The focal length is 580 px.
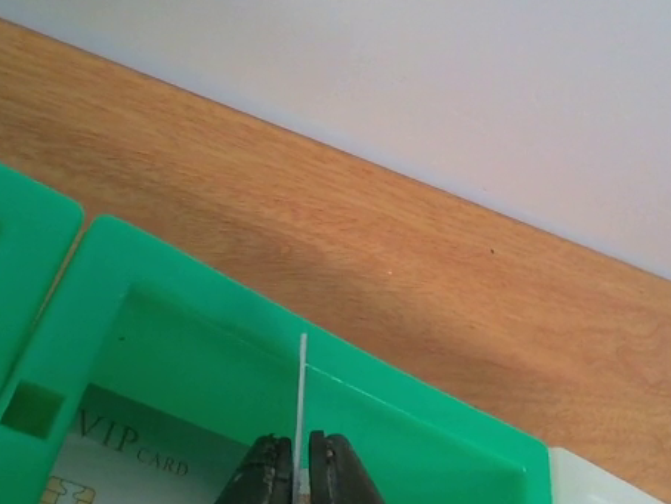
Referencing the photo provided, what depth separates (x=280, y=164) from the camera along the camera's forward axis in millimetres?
241

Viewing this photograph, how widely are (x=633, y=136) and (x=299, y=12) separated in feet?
0.556

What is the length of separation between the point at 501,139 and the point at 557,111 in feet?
0.087

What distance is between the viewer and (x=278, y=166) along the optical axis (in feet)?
0.787

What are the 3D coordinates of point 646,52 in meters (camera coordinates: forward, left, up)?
(0.226, -0.117, 0.075)

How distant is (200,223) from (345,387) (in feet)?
0.348

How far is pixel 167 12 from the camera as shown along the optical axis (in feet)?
0.641

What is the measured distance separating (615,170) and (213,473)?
0.250m

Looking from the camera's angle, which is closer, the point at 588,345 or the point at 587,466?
the point at 587,466

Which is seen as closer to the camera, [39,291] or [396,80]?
[39,291]

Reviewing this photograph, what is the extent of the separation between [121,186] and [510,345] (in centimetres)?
19.6

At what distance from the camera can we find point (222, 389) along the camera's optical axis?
134mm

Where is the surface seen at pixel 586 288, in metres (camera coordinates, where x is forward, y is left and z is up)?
(0.354, -0.149, -0.022)

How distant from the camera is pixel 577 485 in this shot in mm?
147

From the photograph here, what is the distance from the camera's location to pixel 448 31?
0.691ft

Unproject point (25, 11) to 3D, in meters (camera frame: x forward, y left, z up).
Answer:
(0.190, 0.105, 0.082)

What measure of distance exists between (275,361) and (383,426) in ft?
0.101

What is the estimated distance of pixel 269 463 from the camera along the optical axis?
0.265 feet

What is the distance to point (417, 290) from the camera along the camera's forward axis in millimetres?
262

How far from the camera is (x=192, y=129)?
0.722 ft

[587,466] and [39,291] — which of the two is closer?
[39,291]

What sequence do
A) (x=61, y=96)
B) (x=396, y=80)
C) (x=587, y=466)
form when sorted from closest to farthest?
(x=587, y=466), (x=61, y=96), (x=396, y=80)

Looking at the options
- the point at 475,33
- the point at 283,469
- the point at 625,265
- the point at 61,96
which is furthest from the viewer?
the point at 625,265
